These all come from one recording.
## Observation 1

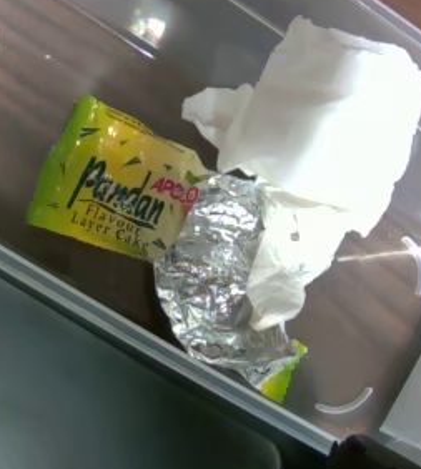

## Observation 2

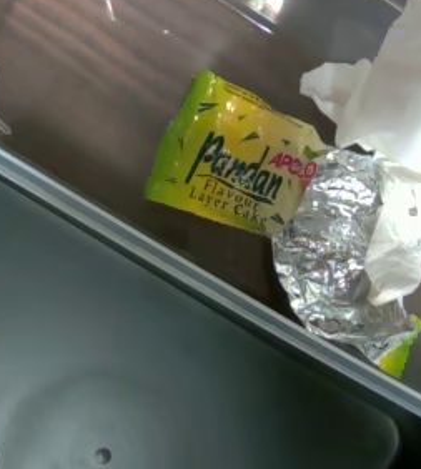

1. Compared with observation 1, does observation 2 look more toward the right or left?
left
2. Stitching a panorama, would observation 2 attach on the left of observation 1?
yes
